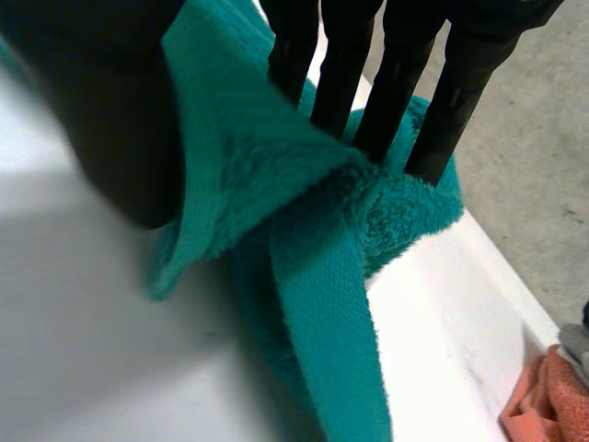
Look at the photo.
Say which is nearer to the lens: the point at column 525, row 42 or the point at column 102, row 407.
That's the point at column 102, row 407.
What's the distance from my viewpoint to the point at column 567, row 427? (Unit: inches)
Roughly 8.5 in.
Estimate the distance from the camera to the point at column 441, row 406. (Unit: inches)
About 7.7 in.
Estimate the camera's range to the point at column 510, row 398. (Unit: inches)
Around 10.2 in.
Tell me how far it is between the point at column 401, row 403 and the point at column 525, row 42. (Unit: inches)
roughly 21.7 in
